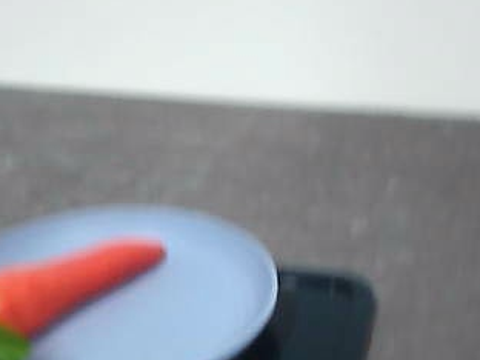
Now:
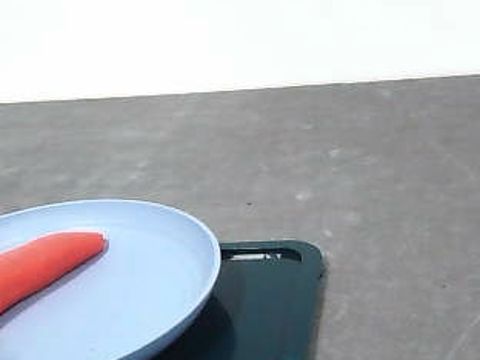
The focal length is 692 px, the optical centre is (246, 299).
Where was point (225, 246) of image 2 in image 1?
[280, 270]
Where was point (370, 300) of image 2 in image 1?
[417, 344]
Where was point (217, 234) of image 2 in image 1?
[274, 256]
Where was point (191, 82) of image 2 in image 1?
[255, 92]
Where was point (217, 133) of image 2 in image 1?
[277, 148]
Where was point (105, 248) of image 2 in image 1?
[165, 258]
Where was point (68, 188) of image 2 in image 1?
[129, 188]
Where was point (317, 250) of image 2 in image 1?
[368, 284]
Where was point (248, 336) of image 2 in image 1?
out of view
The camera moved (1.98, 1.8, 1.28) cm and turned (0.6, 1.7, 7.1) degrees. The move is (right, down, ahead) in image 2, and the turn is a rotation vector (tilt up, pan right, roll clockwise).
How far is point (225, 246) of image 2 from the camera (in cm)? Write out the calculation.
Match in image 1: (280, 270)
Lens distortion: small
Corrected for the turn = (280, 270) rotated by (-0.6, -1.7, -7.1) degrees = (256, 275)
Disparity in x = 256 − 225 = 31 px
Pixels from centre = 256 − 246 = 10 px
Depth = (focal length × move right − pixels from centre × move ahead) ÷ disparity = (692 × 1.98 − 10 × 1.28) ÷ 31 = (1370.16 − 12.8) ÷ 31 = 1357.36 ÷ 31 = 43.8 cm
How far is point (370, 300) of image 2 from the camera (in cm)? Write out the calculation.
Match in image 1: (417, 344)
Lens distortion: small
Corrected for the turn = (417, 344) rotated by (-0.6, -1.7, -7.1) degrees = (400, 331)
Disparity in y = 331 − 300 = 31 px
Pixels from centre = 331 − 299 = 32 px
Depth = (focal length × move down − pixels from centre × move ahead) ÷ disparity = (692 × 1.8 − 32 × 1.28) ÷ 31 = (1245.6 − 40.96) ÷ 31 = 1204.64 ÷ 31 = 38.9 cm
